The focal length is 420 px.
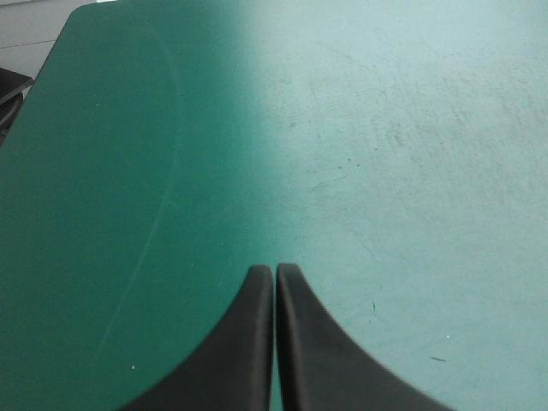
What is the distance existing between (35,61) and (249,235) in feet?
4.46

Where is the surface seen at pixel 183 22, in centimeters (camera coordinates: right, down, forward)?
(-12.3, -22.9, 60.4)

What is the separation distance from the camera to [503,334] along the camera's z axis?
0.930ft

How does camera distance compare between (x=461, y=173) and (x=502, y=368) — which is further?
(x=461, y=173)

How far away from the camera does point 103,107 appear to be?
0.48 metres

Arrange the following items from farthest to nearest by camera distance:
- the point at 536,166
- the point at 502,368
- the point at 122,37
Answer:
the point at 122,37
the point at 536,166
the point at 502,368

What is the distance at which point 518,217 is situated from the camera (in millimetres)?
343

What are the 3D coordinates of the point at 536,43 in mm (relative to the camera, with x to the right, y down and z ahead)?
(314, -167, 505)

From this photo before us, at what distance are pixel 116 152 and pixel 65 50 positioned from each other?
241 mm

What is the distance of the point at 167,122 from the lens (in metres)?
0.46

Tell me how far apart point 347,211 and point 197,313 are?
14.7 centimetres

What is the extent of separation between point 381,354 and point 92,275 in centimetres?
22.4

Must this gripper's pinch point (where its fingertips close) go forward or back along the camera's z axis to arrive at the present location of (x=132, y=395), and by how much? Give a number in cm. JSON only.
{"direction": "forward", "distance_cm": 15.5}

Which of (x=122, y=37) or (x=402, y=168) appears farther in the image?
(x=122, y=37)

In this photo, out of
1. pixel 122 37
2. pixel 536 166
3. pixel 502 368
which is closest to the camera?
pixel 502 368

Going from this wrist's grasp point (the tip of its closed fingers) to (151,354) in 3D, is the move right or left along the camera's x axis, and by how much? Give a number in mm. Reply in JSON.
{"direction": "left", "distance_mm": 83}

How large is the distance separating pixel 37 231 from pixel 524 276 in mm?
391

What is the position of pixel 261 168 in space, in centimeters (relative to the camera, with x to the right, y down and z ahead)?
(-0.8, -1.5, 40.1)

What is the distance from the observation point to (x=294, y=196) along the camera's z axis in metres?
0.38

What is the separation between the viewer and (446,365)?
27.3 centimetres

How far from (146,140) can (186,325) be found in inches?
8.30

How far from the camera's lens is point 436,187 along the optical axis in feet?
1.22

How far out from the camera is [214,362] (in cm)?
7.1

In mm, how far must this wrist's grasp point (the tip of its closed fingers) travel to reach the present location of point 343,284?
207

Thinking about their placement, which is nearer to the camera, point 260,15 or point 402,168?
point 402,168

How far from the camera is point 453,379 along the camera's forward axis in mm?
267

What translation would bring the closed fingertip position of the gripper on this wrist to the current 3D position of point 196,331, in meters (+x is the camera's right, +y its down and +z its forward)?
(-0.053, 0.072, 0.179)
